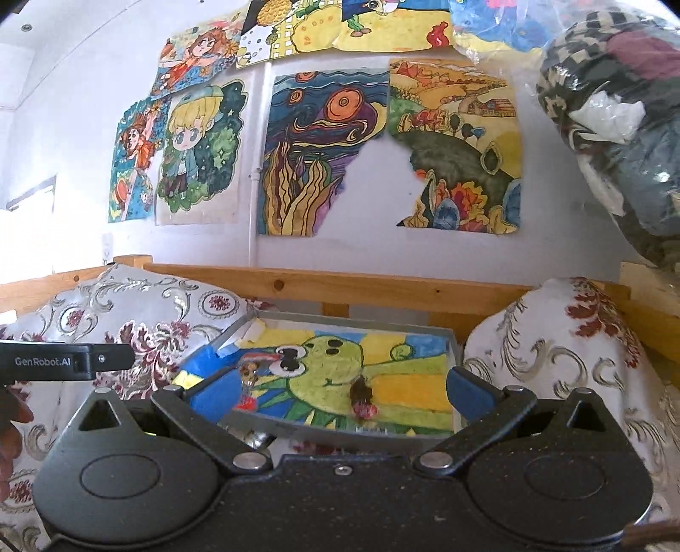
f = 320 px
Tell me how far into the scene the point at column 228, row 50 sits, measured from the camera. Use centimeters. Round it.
That's 59 centimeters.
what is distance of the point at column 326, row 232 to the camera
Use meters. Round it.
Looks like 0.62 meters.
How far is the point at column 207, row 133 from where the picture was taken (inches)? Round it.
It's about 25 inches away.
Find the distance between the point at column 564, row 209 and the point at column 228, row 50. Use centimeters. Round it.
My estimate is 85 centimeters.
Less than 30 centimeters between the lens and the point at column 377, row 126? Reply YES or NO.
NO
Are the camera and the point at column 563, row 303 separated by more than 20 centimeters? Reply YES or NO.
YES
